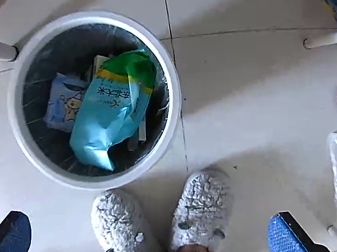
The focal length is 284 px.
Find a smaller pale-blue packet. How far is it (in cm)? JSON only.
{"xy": [62, 104], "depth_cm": 44.2}
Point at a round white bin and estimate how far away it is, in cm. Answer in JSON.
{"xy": [22, 134], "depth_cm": 39.6}
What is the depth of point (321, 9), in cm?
55.8
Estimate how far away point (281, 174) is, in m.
0.614
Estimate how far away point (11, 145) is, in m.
0.680
